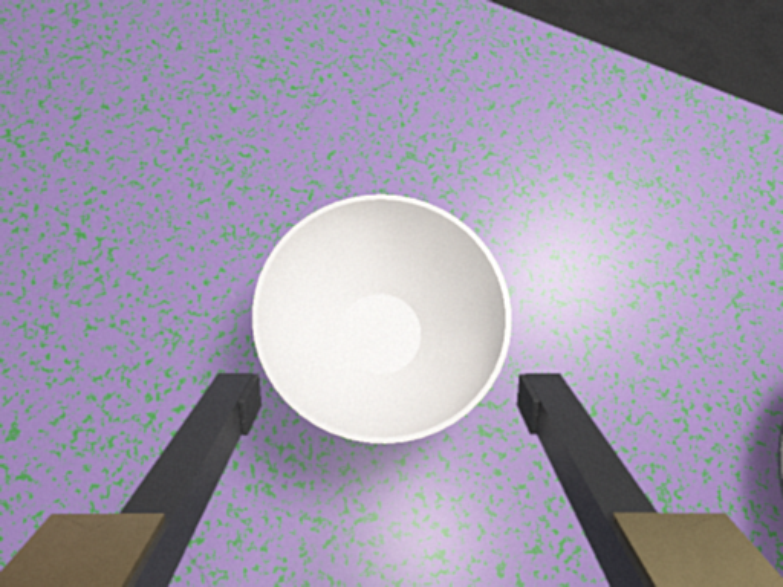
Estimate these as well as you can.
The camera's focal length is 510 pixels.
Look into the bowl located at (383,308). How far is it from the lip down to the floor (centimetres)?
4 cm
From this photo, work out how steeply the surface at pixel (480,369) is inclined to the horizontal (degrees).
61 degrees
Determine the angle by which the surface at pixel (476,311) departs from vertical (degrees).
37 degrees
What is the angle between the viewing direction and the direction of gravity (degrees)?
19 degrees
